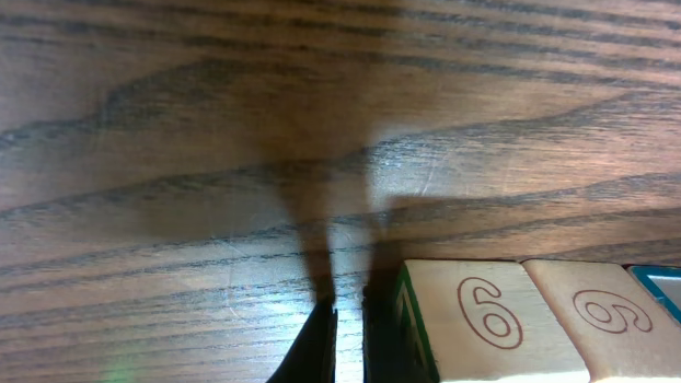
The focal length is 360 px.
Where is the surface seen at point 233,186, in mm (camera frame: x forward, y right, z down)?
(70, -21, -1)

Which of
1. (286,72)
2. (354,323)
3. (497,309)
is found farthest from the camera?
(354,323)

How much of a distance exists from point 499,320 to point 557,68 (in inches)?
2.02

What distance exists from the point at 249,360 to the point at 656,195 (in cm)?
11.4

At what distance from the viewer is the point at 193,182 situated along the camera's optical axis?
0.226 ft

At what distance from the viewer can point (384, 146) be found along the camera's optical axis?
0.219ft

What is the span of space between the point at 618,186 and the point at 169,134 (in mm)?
92

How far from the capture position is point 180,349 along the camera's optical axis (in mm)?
102

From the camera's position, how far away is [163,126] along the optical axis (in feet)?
0.20

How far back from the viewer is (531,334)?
0.07 metres

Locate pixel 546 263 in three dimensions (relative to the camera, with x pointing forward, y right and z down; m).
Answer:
(0.088, 0.052, 0.018)

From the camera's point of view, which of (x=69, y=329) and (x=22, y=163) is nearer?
(x=22, y=163)

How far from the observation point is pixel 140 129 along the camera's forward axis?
2.43 inches

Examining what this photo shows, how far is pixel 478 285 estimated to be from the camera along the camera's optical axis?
83 mm

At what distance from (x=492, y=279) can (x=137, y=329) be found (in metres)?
0.09

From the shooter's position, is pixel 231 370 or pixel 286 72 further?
pixel 231 370

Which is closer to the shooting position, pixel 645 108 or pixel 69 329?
pixel 645 108

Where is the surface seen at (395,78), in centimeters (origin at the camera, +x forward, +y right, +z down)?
(5.9, 0.9, -1.9)

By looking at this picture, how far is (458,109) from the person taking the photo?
0.207 feet

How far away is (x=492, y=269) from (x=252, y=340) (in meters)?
0.07

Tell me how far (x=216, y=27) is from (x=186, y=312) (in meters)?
0.07

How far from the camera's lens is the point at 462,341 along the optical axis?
70 mm

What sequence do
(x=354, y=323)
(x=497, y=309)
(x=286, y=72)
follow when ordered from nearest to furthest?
(x=286, y=72)
(x=497, y=309)
(x=354, y=323)
